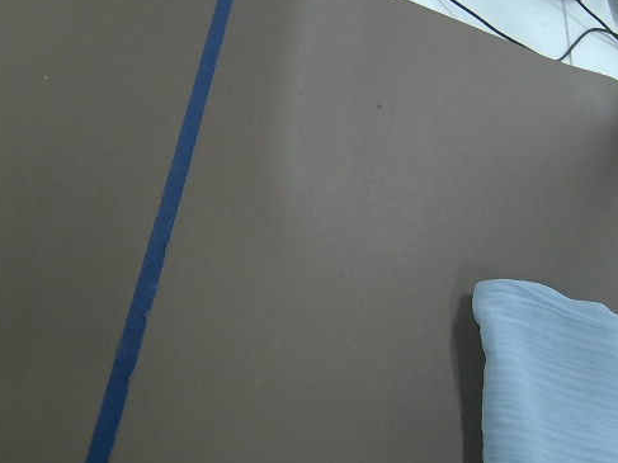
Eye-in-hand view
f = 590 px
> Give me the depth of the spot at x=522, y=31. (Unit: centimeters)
69.5 centimeters
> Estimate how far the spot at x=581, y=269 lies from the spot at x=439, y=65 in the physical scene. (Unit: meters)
0.182 meters
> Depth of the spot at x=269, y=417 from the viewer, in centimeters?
29.5 centimeters
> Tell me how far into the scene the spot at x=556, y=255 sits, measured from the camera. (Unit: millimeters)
415 millimeters
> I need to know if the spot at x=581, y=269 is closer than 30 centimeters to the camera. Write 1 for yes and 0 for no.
0
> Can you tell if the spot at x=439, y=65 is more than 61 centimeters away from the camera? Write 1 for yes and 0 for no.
0
